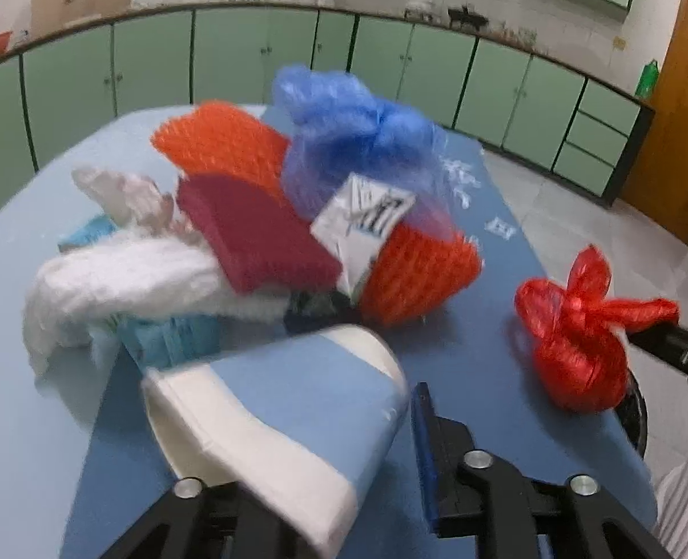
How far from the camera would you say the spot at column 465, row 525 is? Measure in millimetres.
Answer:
59 mm
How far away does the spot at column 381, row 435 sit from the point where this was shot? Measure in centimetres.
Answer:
9 cm
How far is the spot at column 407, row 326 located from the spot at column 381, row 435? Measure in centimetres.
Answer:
10 cm
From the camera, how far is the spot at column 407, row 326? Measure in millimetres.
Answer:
191 mm
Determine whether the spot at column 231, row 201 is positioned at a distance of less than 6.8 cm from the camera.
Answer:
Nope
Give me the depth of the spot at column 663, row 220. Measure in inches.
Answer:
71 in
